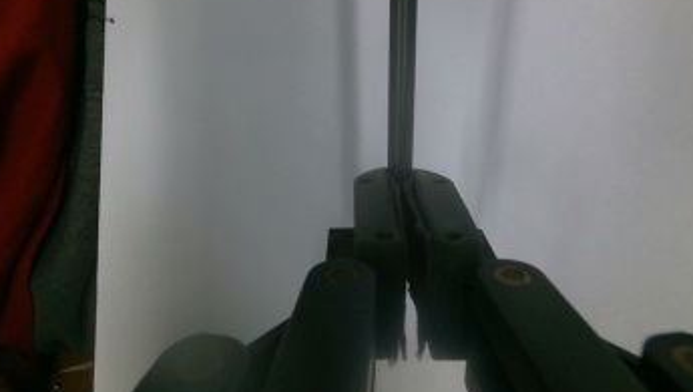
1. Guess how far the spot at pixel [635, 181] is from the lens. Report lengths in mm. Return JSON.
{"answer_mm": 146}
2. Using depth, how far is the spot at pixel [252, 13] from the spot at pixel [635, 181], in mm? Return JSON.
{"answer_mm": 144}
3. What's the depth to the spot at pixel [252, 13], in mm? Return JSON.
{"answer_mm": 148}
4. How far does the camera sit from the spot at pixel [625, 302], in mm? Return JSON.
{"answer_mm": 153}
5. Please give distance of the spot at pixel [541, 125] from the spot at pixel [531, 304]. Report lengths in mm. Return JSON.
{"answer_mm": 101}
6. Give me the direct distance from the spot at pixel [625, 302] to the spot at pixel [171, 206]. Report lengths in mm. Return JSON.
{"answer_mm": 166}
7. I want to know how far the spot at pixel [171, 206] is from the camera. Report lengths in mm. Return JSON.
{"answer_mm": 160}
8. What's the range from the camera to the spot at pixel [531, 304], in mm? Return JSON.
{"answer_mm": 62}
